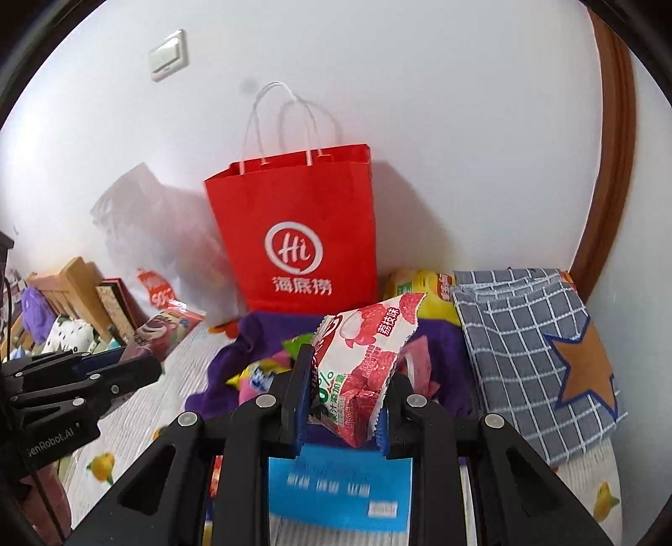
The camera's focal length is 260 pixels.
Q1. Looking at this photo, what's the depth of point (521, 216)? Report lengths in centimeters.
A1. about 37.3 centimeters

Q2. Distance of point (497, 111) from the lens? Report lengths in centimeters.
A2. about 27.2 centimeters

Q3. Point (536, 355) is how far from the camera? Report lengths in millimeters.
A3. about 298 millimeters

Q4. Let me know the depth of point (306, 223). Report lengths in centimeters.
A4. about 32.0 centimeters

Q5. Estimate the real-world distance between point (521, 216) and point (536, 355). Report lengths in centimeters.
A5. about 24.3 centimeters

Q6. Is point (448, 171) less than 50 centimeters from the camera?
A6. yes

